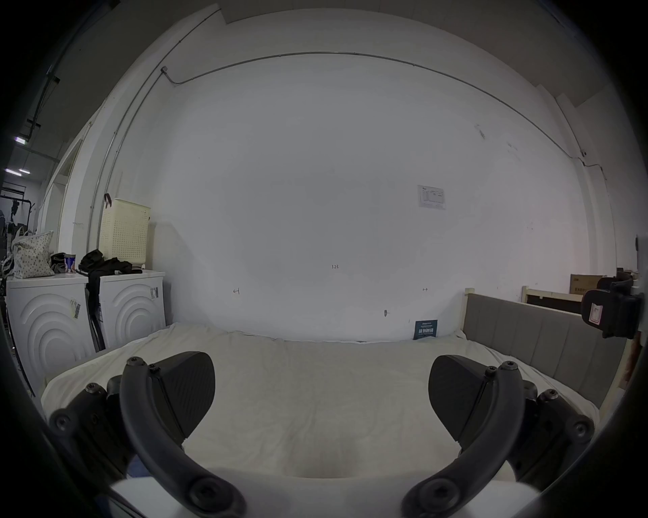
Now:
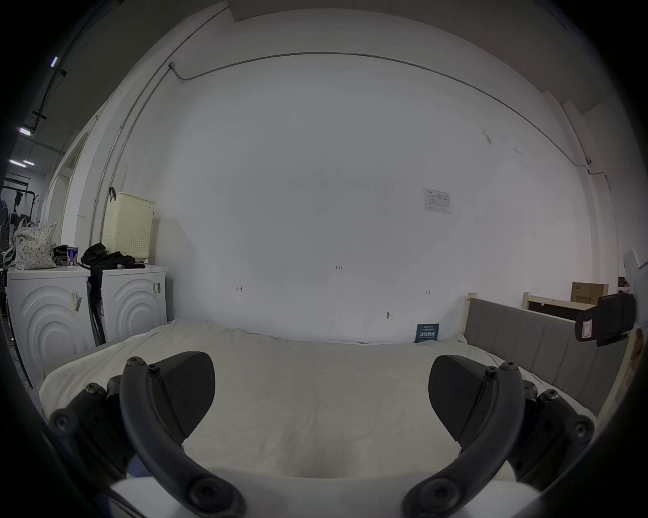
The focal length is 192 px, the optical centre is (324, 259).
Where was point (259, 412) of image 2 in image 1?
[258, 412]
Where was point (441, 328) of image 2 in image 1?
[440, 325]
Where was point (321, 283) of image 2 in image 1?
[318, 282]
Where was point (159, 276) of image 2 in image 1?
[156, 280]
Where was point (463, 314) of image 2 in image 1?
[461, 310]
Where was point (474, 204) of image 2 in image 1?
[469, 200]
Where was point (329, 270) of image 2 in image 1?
[325, 270]
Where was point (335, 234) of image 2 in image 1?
[331, 233]
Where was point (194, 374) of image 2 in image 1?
on the gripper
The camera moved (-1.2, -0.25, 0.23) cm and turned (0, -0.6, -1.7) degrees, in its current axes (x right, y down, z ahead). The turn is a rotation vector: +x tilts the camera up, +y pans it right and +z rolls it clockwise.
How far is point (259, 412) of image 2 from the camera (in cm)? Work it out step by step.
Match in image 1: (258, 412)
Lens distortion: too large to triangulate
Estimated depth ~ 44.5 cm
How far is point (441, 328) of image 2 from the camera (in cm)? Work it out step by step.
Match in image 1: (440, 325)
Lens distortion: too large to triangulate
Estimated depth ~ 113.4 cm
